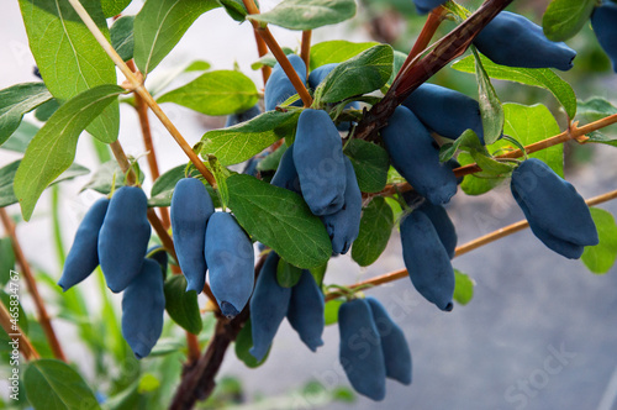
Of the green leaf at (x=58, y=143) and the surface at (x=347, y=336), the one with the larger depth is the surface at (x=347, y=336).
Looking through the camera, the blue honeyberry fruit at (x=191, y=229) is about 20.4 cm away.
The estimated depth of the surface at (x=426, y=133) from the camera is 20.9 cm.
The distance from the camera to the surface at (x=135, y=314) is 23.4 cm.
The camera sees the surface at (x=15, y=319) at a depth of 27.5 cm.
The blue honeyberry fruit at (x=191, y=229) and the green leaf at (x=58, y=143) are 3.6 cm apart.
Measured point to point, the surface at (x=135, y=314) and the surface at (x=347, y=336) are 6.0 cm apart.
As the crow flies, the surface at (x=15, y=319) to the surface at (x=426, y=133) is 13.7 cm.
